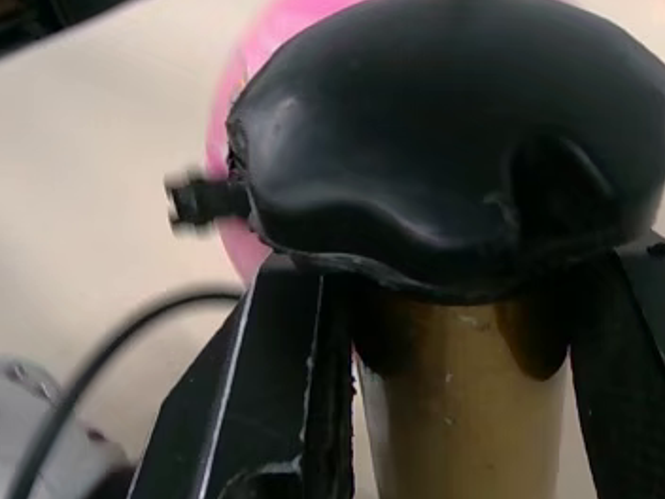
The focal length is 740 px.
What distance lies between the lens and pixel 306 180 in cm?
6.6

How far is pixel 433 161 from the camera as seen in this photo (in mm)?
63

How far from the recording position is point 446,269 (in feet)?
0.202

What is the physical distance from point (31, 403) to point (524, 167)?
0.727ft

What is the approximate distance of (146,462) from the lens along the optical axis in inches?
2.49

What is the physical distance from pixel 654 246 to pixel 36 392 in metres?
0.222

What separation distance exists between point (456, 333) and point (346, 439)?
1.6cm

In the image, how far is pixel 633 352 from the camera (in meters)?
0.068

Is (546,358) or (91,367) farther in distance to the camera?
(91,367)

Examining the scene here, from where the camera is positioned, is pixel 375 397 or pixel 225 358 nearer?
pixel 225 358

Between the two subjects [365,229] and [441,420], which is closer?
[365,229]

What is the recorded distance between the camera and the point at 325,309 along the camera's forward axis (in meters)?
0.073

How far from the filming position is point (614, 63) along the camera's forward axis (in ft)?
0.234

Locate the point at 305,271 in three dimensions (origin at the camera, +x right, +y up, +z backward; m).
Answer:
(-0.003, -0.002, -0.075)

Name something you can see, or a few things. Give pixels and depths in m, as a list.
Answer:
- gold barrel (463, 482): 0.097 m
- black handle (452, 142): 0.063 m

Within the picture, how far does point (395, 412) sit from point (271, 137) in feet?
0.134

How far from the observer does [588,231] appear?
6.5cm

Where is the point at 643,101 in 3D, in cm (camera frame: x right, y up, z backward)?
(3.1, 1.4, -6.9)
